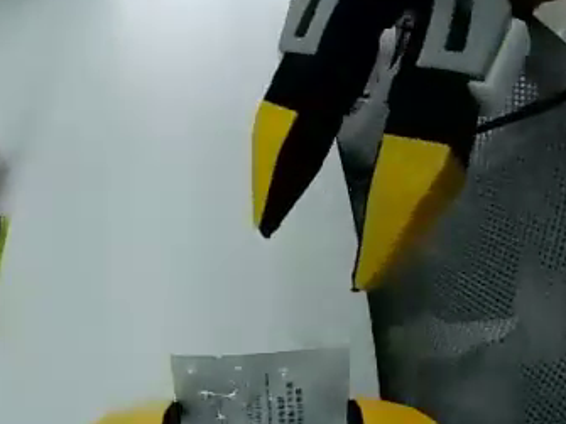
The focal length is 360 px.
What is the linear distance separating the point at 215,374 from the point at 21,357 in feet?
0.696

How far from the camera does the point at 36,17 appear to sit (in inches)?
18.03

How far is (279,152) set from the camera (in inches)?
4.77

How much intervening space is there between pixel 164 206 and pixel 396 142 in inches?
8.28

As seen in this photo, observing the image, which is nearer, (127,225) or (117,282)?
(117,282)

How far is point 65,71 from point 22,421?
387mm

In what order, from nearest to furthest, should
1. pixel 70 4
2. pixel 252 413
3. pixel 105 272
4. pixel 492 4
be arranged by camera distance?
1. pixel 492 4
2. pixel 252 413
3. pixel 105 272
4. pixel 70 4

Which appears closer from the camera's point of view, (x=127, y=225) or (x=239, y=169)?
(x=127, y=225)

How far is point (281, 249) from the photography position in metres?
0.249

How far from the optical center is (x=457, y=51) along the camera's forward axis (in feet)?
0.269

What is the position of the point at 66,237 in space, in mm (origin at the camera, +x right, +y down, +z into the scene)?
(-175, 18, 252)

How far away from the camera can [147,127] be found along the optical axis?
0.305 metres

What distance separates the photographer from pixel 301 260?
0.245 metres

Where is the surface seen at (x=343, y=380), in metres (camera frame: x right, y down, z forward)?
(0.021, 0.055, 0.107)

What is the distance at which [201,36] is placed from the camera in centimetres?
37.3

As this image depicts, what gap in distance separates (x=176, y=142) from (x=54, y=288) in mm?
158

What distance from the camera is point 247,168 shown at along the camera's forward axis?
11.08 inches

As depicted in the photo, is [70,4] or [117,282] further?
[70,4]

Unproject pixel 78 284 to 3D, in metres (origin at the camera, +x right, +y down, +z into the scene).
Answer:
(-0.154, 0.053, 0.234)

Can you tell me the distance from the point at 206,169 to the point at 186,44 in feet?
0.609

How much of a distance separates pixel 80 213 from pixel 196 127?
4.94 inches

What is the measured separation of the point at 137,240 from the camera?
25.2 centimetres

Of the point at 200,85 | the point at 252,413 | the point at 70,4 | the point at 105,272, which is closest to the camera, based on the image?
the point at 252,413
